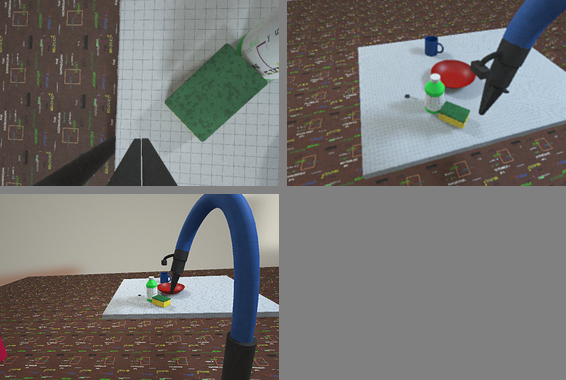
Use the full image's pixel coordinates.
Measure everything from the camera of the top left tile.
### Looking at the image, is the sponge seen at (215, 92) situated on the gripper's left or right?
Right.

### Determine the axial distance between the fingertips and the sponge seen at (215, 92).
~5.0 centimetres.

